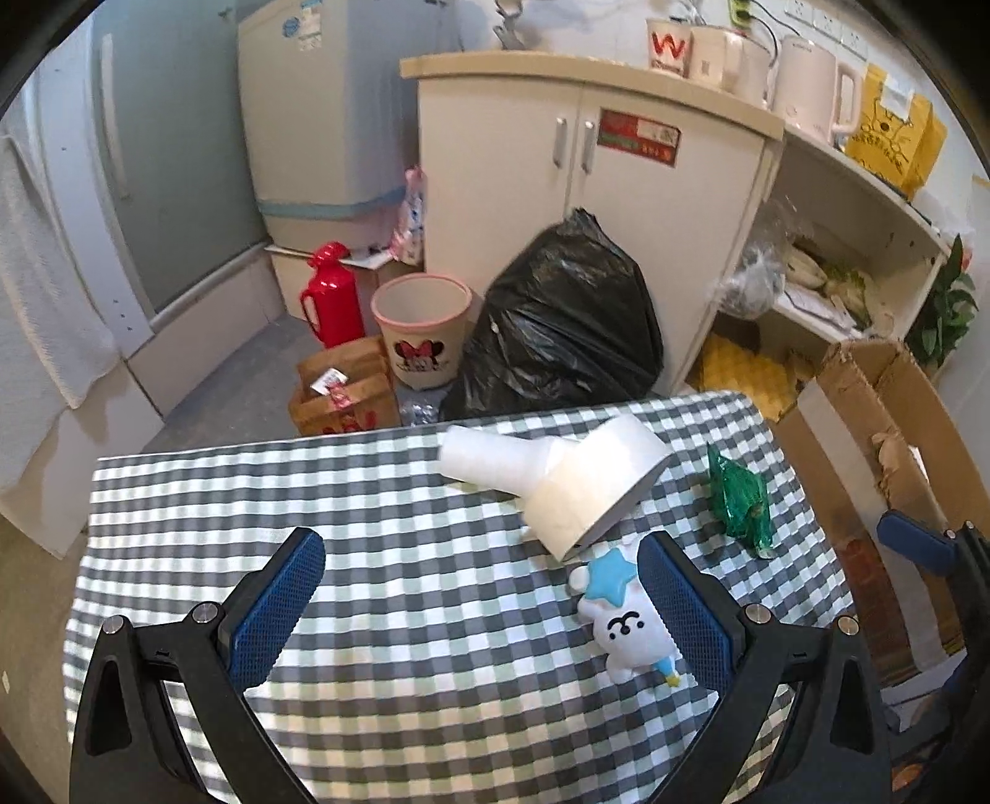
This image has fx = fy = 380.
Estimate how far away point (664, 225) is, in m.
0.581
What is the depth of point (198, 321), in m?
0.905
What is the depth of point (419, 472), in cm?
23.7
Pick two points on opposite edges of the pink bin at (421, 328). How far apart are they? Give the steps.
Physical size ~ 29.2 cm
Edges: (399, 382), (434, 274)
Size in the image = sqrt((434 - 399)**2 + (382 - 274)**2) = 114 px
